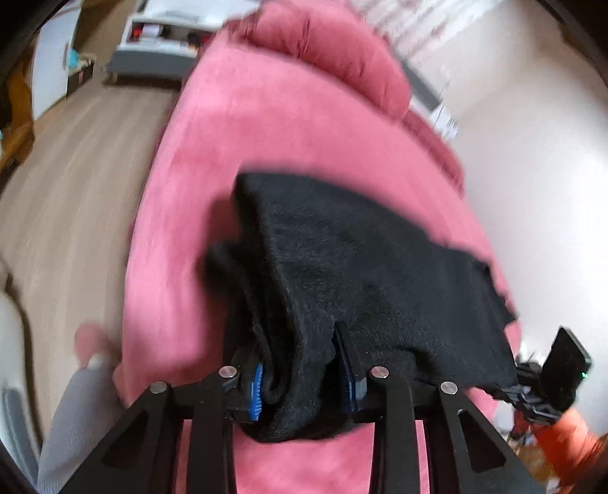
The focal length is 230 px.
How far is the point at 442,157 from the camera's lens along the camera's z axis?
1.180m

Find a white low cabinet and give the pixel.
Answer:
[160, 42]

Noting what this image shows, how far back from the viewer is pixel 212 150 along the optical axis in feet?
0.727

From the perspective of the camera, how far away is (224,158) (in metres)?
0.225

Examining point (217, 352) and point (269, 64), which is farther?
point (269, 64)

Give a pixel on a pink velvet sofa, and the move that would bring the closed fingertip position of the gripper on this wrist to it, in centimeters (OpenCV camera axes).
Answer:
[243, 137], offset (-7.2, -19.4, 12.6)

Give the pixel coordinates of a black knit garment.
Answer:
[365,274]

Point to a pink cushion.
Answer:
(327, 53)

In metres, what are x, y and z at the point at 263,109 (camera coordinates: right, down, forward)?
(-0.060, -0.251, 0.314)

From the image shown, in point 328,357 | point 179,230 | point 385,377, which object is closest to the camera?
point 385,377

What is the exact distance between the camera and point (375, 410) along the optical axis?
6.3 cm

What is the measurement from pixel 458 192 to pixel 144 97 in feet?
6.351

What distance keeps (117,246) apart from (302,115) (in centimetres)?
58.7

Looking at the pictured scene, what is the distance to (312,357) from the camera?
9.1cm

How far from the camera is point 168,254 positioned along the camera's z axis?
157 millimetres

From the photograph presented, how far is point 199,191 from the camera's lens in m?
0.192

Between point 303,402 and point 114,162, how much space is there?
37.66 inches

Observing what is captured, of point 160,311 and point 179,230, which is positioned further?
point 179,230

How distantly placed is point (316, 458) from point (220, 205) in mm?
230

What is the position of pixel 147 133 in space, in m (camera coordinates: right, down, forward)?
(-0.655, -0.556, 0.717)

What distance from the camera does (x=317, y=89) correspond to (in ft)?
1.719
